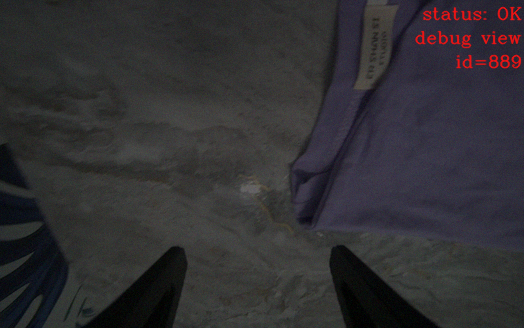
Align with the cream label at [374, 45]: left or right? right
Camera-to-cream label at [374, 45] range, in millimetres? 105
